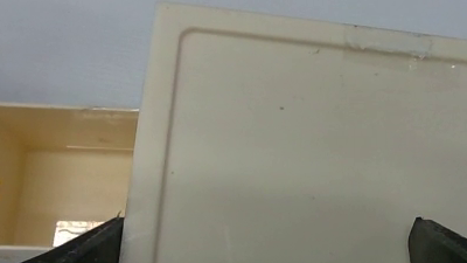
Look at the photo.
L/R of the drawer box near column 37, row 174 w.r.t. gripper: left
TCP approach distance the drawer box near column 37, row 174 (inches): 4
